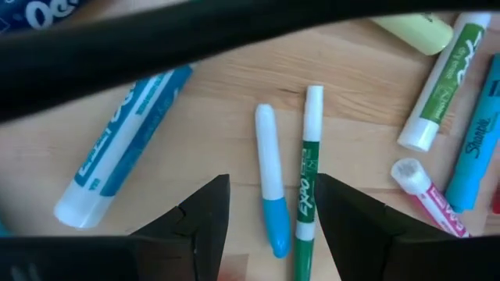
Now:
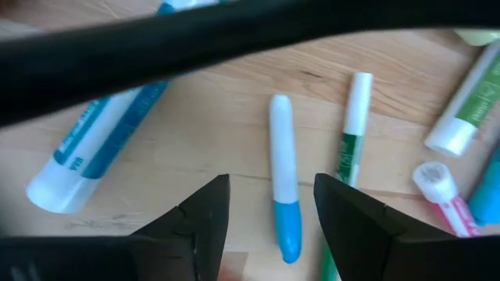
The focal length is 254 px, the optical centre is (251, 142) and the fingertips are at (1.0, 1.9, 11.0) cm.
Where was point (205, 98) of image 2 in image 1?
[199, 119]
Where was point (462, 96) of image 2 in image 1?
[424, 98]
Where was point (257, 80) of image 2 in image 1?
[242, 99]
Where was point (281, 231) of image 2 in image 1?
[271, 231]
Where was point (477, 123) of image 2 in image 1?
[439, 121]
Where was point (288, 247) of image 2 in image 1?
[278, 244]
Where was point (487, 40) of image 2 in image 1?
[438, 50]
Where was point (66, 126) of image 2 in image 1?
[83, 154]
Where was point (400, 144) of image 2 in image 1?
[375, 145]
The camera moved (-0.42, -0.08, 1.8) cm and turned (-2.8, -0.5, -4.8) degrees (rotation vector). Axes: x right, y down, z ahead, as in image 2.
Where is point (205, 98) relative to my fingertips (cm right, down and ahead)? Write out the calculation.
Match in image 1: (199, 119)
Lens distortion: small
Corrected for the turn = (199, 119) rotated by (2.8, 0.5, 4.8) degrees = (204, 102)
Disparity in y = 102 − 98 = 4 px, too small to triangulate
Estimated depth ≈ 10.7 cm
Right of the camera = (x − centre x) × depth / focal length = (205 − 251) × 10.7 / 254 = -1.9 cm
Down from the camera = (y − centre y) × depth / focal length = (98 − 142) × 10.7 / 254 = -1.9 cm
From the fingertips = (right, down, depth) − fingertips = (-1.9, -1.9, 10.7) − (1.0, 1.9, 11.0) = (-2.9, -3.8, -0.3) cm
Between the fingers? no
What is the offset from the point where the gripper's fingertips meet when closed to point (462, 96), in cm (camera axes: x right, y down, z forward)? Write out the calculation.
Match in image 1: (424, 98)
Lens distortion: small
Corrected for the turn = (424, 98) rotated by (2.8, 0.5, 4.8) degrees = (432, 100)
Disparity in x = 432 − 462 = -30 px
Pixels from centre = 432 − 251 = 181 px
Depth = (focal length × move right − pixels from centre × move ahead) / disparity = (254 × (-0.42) − 181 × 1.8) / (-30) = (-106.68 − 325.8) / (-30) = -432.48 / (-30) = 14.4 cm
Right of the camera ≈ 12.2 cm
Down from the camera ≈ -2.7 cm
From the fingertips = (right, down, depth) − fingertips = (12.2, -2.7, 14.4) − (1.0, 1.9, 11.0) = (11.2, -4.6, 3.4) cm
Between the fingers? no
